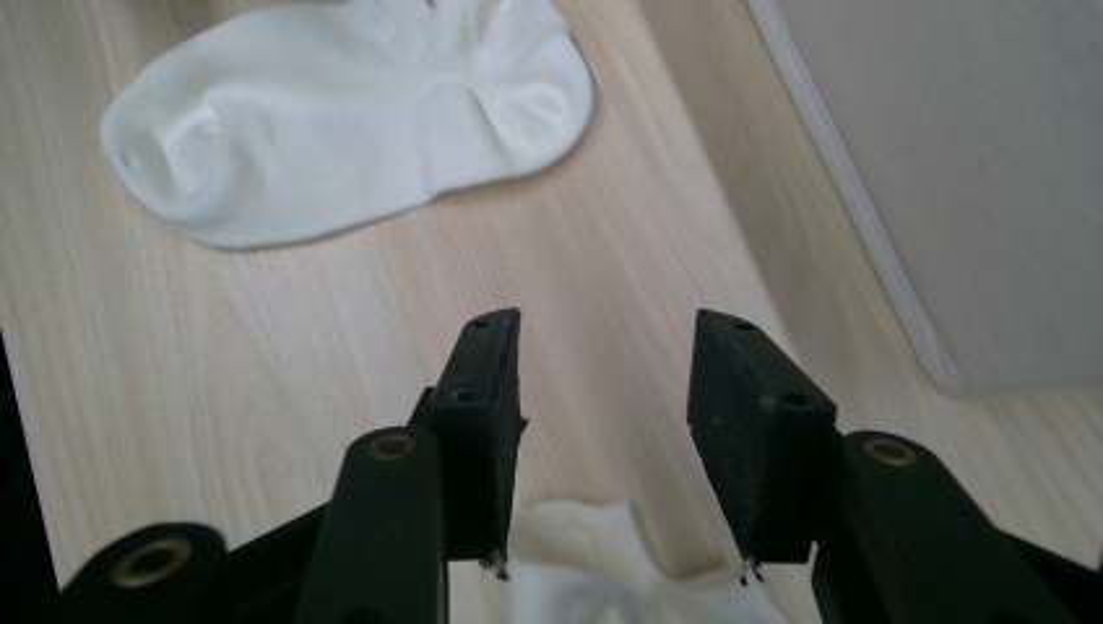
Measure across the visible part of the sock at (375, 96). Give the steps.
Actual size ≈ 15.8 cm
Edge pixels: (118, 173), (571, 38)
Size in pixels = √((571 − 118)² + (173 − 38)²) = 473 px
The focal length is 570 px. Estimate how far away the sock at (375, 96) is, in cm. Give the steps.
Depth = focal length × actual size ÷ size in pixels = 570 × 15.8 ÷ 473 = 19.0 cm
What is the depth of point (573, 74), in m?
0.194
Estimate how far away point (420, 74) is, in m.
0.198
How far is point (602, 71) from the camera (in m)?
0.199
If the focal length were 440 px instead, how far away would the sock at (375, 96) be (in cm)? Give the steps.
Depth = focal length × actual size ÷ size in pixels = 440 × 15.8 ÷ 473 = 14.7 cm
